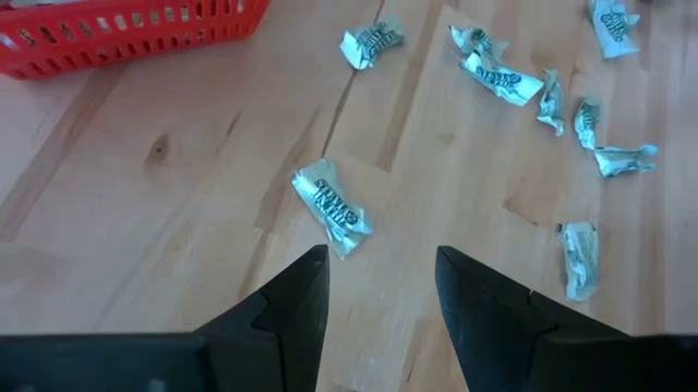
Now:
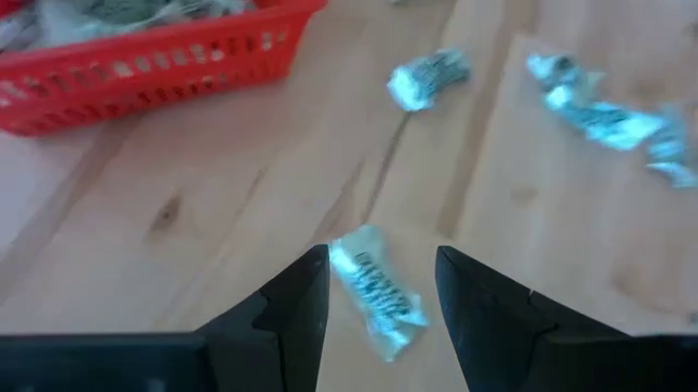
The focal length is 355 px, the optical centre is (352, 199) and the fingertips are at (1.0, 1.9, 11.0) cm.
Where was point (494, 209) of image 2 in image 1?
[422, 149]
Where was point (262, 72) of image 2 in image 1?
[235, 31]
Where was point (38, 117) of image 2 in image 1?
[33, 62]
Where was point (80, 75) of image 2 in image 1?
[70, 28]
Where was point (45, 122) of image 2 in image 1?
[40, 67]
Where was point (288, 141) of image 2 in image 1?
[257, 90]
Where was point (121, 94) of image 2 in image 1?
[110, 45]
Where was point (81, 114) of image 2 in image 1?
[73, 62]
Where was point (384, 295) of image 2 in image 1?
[337, 209]
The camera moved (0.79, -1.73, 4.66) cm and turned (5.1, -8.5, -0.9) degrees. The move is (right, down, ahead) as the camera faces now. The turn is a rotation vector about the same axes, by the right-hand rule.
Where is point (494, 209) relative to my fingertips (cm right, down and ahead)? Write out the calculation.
Same point in image 1: (422, 149)
Lens distortion: small
Without the rotation = (422, 149) rotated by (-5.1, 8.5, 0.9) degrees = (479, 181)
Disparity in y = 181 - 209 = -28 px
Pixels from centre = 181 - 199 = -18 px
Depth = (focal length * move down - pixels from centre * move ahead) / disparity = (355 * (-1.73) - (-18) * 4.66) / (-28) = (-614.15 - (-83.88)) / (-28) = -530.27 / (-28) = 18.9 cm
Right of the camera = (x - centre x) * depth / focal length = (494 - 352) * 18.9 / 355 = 7.6 cm
Down from the camera = (y - centre y) * depth / focal length = (209 - 199) * 18.9 / 355 = 0.5 cm
Offset = (right, down, depth) - fingertips = (7.6, 0.5, 18.9) - (1.0, 1.9, 11.0) = (6.6, -1.4, 7.9) cm
Between the fingers? no
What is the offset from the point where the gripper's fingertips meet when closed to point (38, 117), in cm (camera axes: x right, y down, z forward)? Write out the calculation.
Same point in image 1: (33, 62)
Lens distortion: small
Without the rotation = (33, 62) rotated by (-5.1, 8.5, 0.9) degrees = (126, 106)
Disparity in x = 126 - 38 = 88 px
Pixels from centre = 126 - 352 = -226 px
Depth = (focal length * move right - pixels from centre * move ahead) / disparity = (355 * 0.79 - (-226) * 4.66) / 88 = (280.45 - (-1053.16)) / 88 = 1333.61 / 88 = 15.2 cm
Right of the camera ~ -13.6 cm
Down from the camera ~ -3.6 cm
Offset = (right, down, depth) - fingertips = (-13.6, -3.6, 15.2) - (1.0, 1.9, 11.0) = (-14.6, -5.5, 4.2) cm
Between the fingers? no
